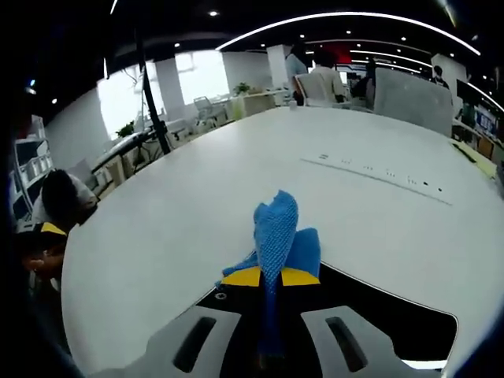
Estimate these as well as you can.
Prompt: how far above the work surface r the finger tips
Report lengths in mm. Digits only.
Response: 15

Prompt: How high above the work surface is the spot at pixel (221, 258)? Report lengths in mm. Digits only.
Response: 0

